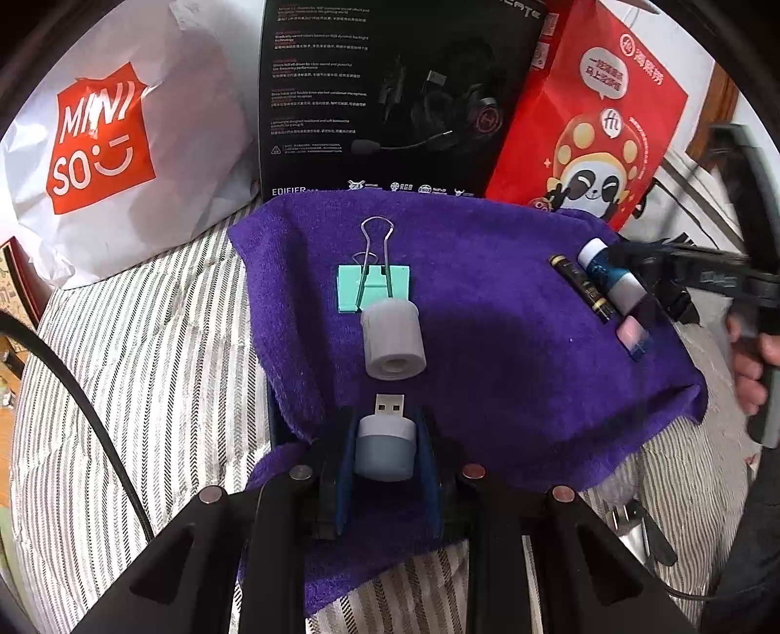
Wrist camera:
(1) in camera coordinates (x right, y down, z forward), what is the position of the USB plug? use cm.
Solution: 0.0, 3.6, 10.1
(2) What is the camera-relative position of the white roll, in cm, with the axes x right, y down, z forward?
Solution: 0.4, 0.0, 13.4
